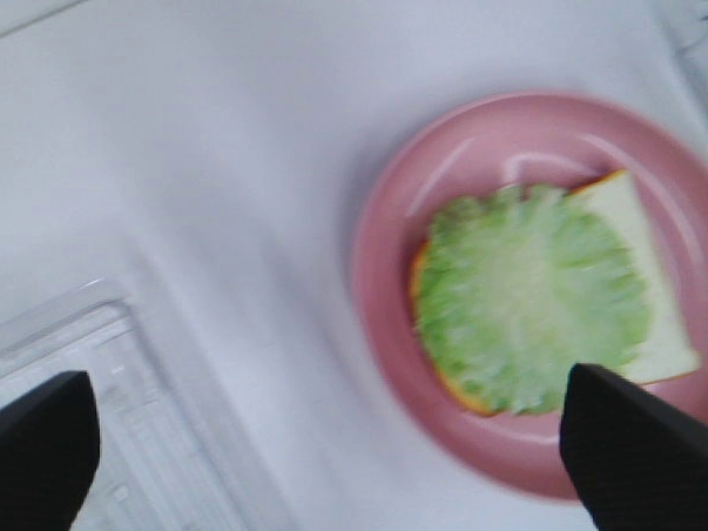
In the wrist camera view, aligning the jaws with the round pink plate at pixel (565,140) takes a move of 13 cm right and 2 cm up.
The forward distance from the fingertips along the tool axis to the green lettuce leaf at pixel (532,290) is 16 cm.
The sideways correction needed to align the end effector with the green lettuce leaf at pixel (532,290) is 10 cm right.
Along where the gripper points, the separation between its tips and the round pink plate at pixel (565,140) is 21 cm.
